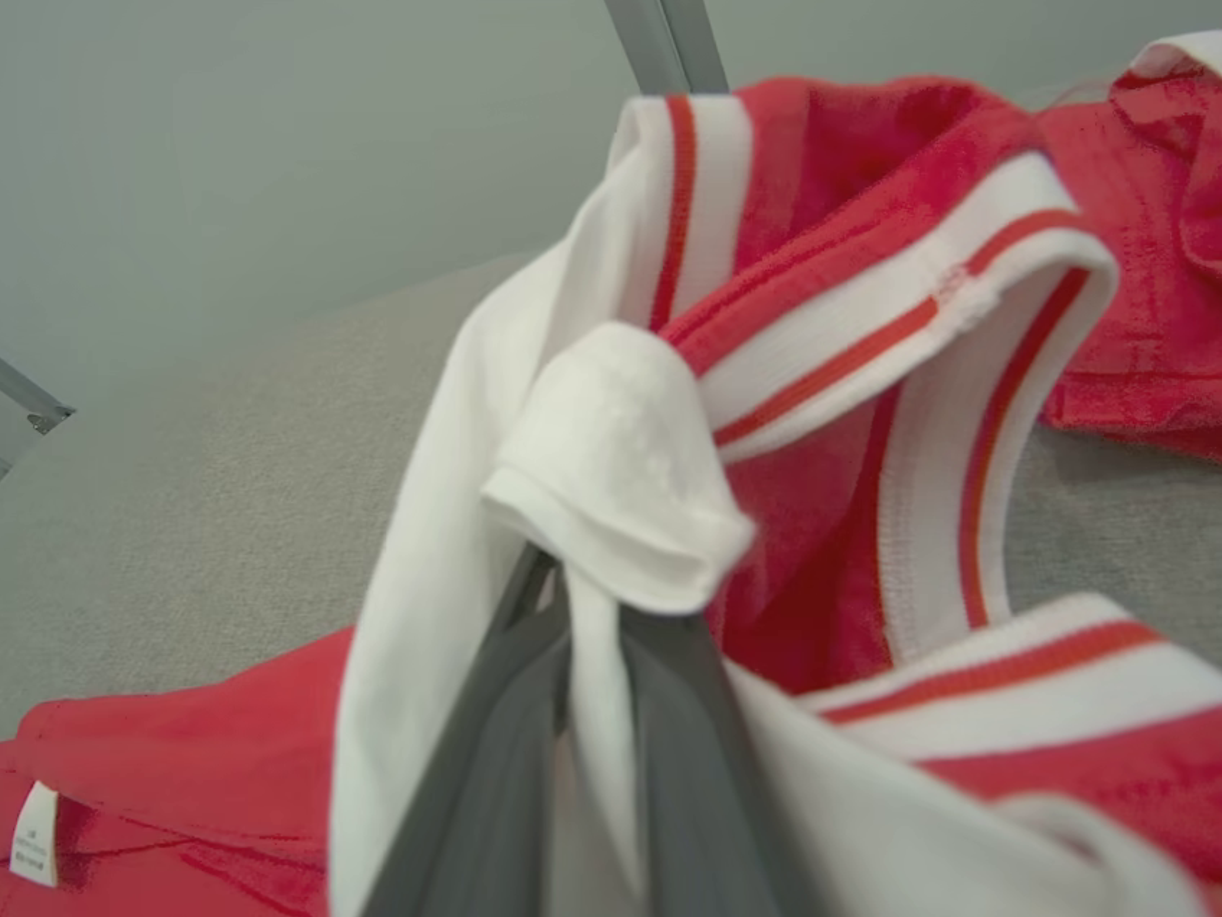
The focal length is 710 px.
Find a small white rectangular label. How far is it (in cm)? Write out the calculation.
Position in the image: (35, 854)
Edge pixels: (33, 786), (33, 880)
Size in pixels = 880 - 786 = 94 px
Real size ~ 3.3 cm
Distance = focal length * real size / size in pixels = 710 * 3.3 / 94 = 24.9 cm
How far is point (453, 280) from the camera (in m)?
0.40
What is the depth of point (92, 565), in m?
0.40
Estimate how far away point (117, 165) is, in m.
0.68
